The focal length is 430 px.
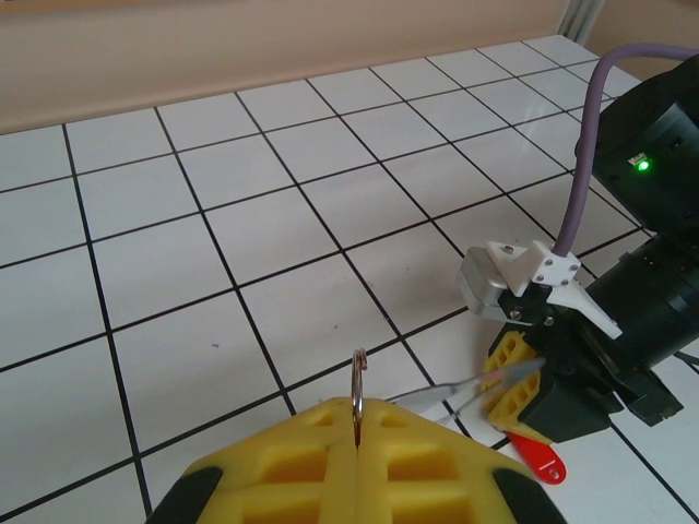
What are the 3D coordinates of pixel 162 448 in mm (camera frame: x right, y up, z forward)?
(-119, -118, 275)

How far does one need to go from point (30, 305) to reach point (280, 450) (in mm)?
353

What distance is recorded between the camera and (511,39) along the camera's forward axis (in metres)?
0.749

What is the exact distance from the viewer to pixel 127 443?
27.5 centimetres

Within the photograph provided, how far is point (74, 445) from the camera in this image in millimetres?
272

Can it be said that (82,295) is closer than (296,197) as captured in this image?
Yes

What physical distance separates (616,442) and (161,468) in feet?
1.005

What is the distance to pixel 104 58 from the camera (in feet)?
1.613

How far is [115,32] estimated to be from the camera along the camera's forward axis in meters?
0.479

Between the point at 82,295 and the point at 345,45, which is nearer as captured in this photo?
the point at 82,295

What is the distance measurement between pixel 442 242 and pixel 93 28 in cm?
44.2

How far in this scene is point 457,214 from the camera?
43.8cm

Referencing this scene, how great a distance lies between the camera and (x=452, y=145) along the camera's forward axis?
1.690 ft

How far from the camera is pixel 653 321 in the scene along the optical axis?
0.758ft

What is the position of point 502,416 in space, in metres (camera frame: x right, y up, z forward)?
(0.101, -0.099, 0.279)

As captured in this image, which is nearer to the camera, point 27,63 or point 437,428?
point 437,428

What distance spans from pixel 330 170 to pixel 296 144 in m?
0.059
